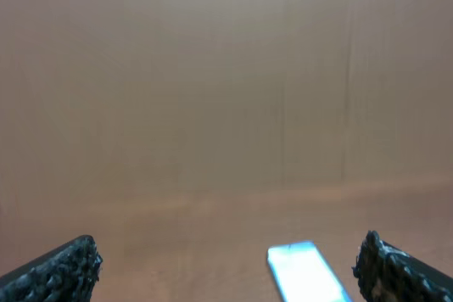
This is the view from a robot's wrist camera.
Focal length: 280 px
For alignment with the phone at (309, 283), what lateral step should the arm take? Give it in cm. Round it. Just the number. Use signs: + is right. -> 10
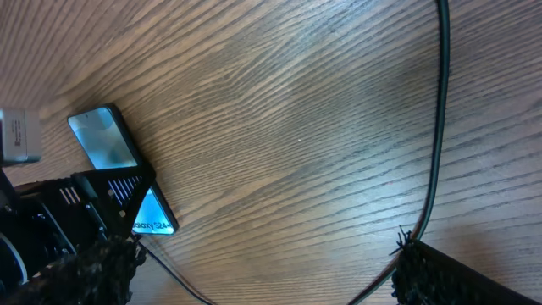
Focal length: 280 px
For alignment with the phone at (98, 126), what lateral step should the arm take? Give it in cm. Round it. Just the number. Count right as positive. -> -17
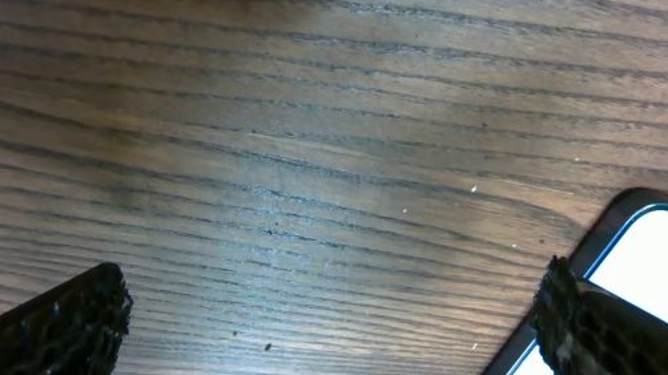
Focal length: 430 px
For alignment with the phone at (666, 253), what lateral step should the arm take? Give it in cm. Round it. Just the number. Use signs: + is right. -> 10
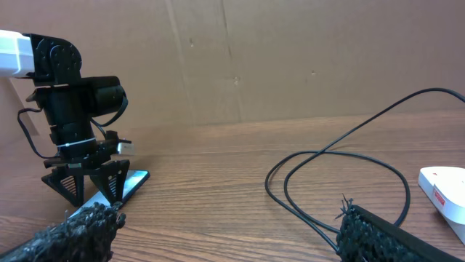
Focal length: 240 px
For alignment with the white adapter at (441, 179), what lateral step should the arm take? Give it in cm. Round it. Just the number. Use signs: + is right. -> 26
